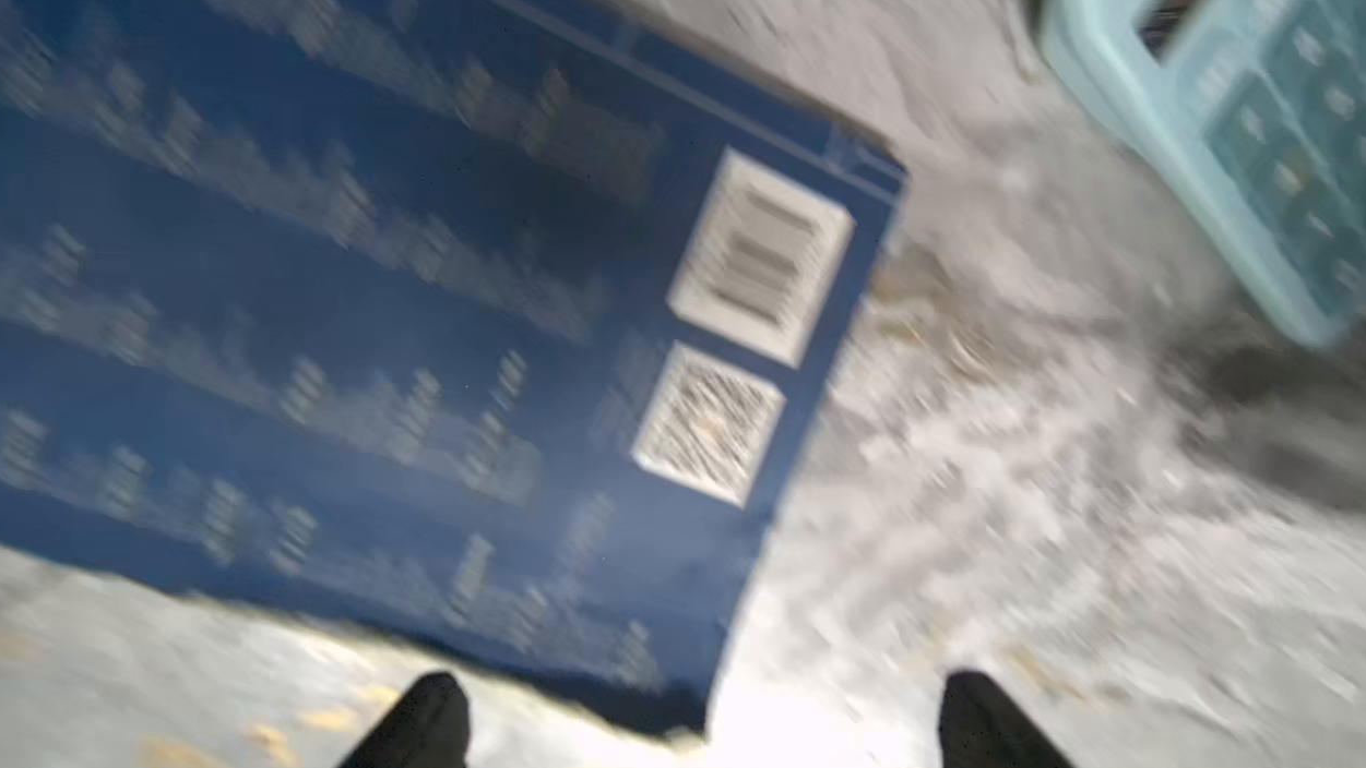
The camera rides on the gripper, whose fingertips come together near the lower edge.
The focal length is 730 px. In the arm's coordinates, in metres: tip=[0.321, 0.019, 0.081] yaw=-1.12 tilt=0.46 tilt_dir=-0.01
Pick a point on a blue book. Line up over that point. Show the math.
Blue book: pixel (288, 228)
Spot straight below the gripper: (648, 537)
Gap right in the image: about -0.070 m
Gap up in the image: about 0.064 m
Image right, in the arm's axes = (cos(yaw), sin(yaw)) = (cos(-1.12), sin(-1.12)) = (0.436, -0.900)
Image up, in the arm's axes = (-sin(yaw), cos(yaw)) = (0.900, 0.436)
Move = gap right * image right + gap up * image up = -0.070 * (0.436, -0.900) + 0.064 * (0.900, 0.436) = (0.027, 0.091) m
New position = tip + move = (0.321, 0.019) + (0.027, 0.091) = (0.348, 0.110) m
Length of the move = sqrt(0.027^2 + 0.091^2) = 0.095 m
Lined up before the move (within 0.02 m)? 0.095 >= 0.02, so no
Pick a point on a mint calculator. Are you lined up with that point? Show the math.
Mint calculator: pixel (1309, 2)
Spot straight below the gripper: (648, 537)
Gap right in the image: about 0.142 m
Gap up in the image: about 0.109 m
Image right, in the arm's axes = (cos(yaw), sin(yaw)) = (cos(-1.12), sin(-1.12)) = (0.436, -0.900)
Image up, in the arm's axes = (-sin(yaw), cos(yaw)) = (0.900, 0.436)
Move = gap right * image right + gap up * image up = 0.142 * (0.436, -0.900) + 0.109 * (0.900, 0.436) = (0.160, -0.080) m
New position = tip + move = (0.321, 0.019) + (0.160, -0.080) = (0.481, -0.061) m
Length of the move = sqrt(0.160^2 + (-0.080)^2) = 0.179 m
Lined up (within 0.02 m)? 0.179 >= 0.02, so no
